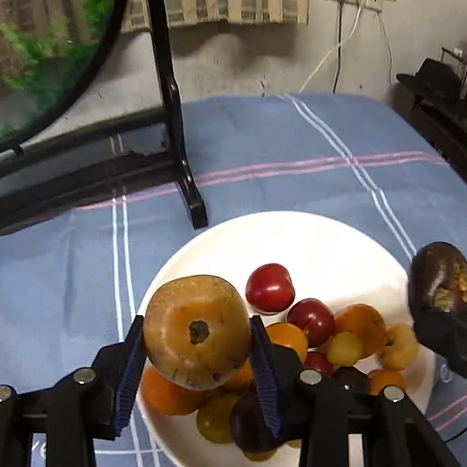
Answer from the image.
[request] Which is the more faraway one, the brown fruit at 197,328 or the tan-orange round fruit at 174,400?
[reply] the tan-orange round fruit
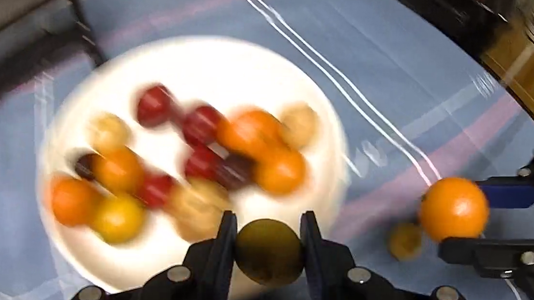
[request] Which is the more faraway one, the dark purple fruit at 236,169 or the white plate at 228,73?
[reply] the white plate
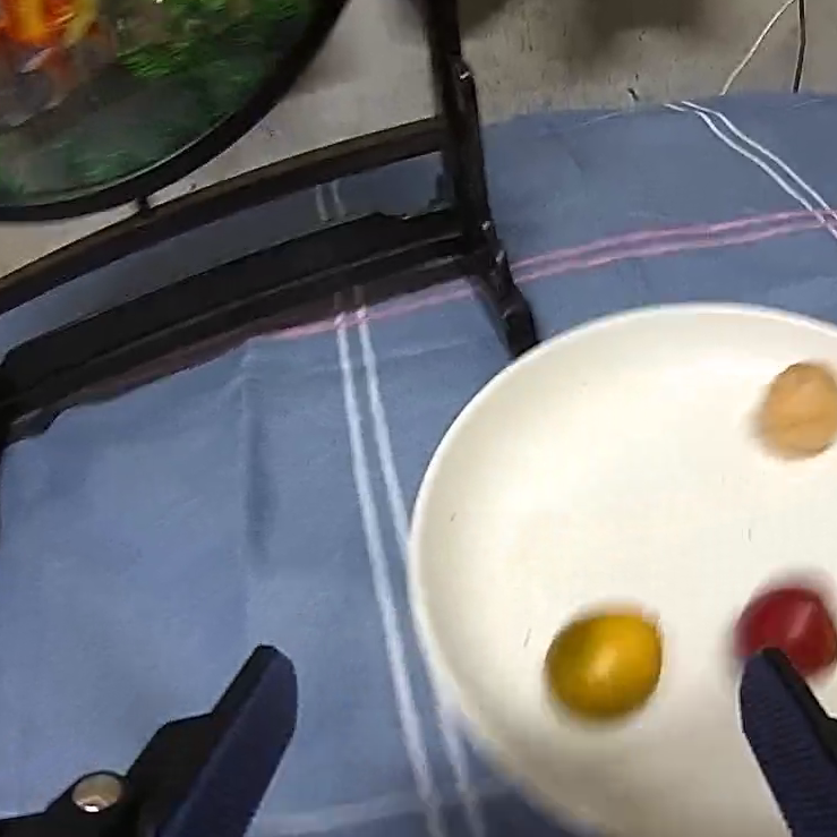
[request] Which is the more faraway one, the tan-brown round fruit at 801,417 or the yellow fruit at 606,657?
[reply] the tan-brown round fruit
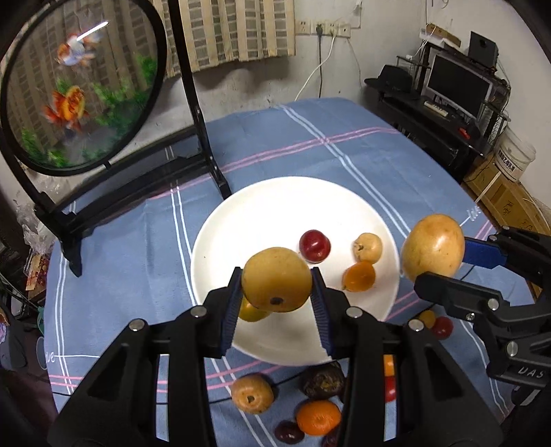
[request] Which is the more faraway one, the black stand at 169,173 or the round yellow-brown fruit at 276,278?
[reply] the black stand
